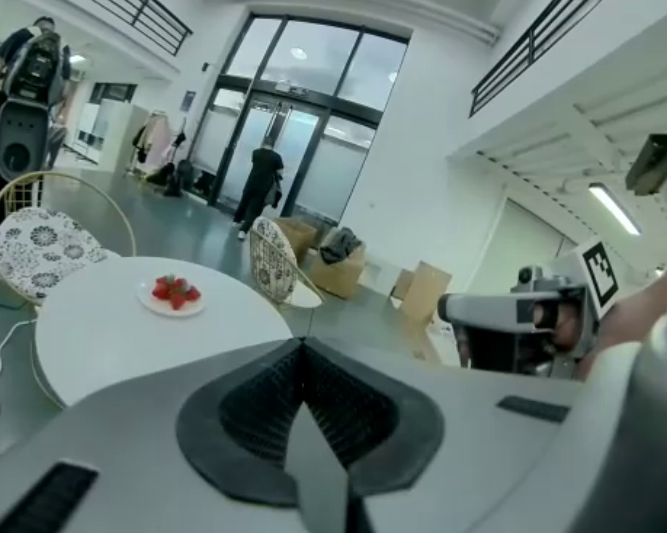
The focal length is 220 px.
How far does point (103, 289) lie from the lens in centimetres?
29.1

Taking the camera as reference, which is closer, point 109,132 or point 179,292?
point 179,292

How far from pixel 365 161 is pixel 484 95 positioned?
217.1cm

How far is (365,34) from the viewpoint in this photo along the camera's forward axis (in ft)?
9.39

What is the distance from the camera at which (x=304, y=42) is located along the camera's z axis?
2.98 m

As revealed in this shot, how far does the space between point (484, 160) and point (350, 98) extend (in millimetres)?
2534

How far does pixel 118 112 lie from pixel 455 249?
7.11 metres

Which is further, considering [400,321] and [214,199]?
[214,199]

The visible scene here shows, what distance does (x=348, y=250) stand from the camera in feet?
8.95

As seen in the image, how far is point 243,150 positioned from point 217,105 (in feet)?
4.14

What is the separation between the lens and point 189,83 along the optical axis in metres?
2.89

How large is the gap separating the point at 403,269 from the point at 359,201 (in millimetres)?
1317

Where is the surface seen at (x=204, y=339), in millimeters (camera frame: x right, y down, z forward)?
(-230, 140, 356)

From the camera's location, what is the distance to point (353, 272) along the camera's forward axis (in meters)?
2.61

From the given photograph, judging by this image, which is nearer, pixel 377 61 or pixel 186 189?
pixel 377 61

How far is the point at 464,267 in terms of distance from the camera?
3.56 m

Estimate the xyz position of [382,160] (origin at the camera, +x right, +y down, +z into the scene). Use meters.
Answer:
(0.830, -1.666, 3.259)

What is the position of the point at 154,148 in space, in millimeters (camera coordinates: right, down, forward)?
(-3254, -2108, 2849)

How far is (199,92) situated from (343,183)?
3.43 meters

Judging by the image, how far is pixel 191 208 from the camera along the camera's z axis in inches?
127.02

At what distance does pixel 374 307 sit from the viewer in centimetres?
296.2
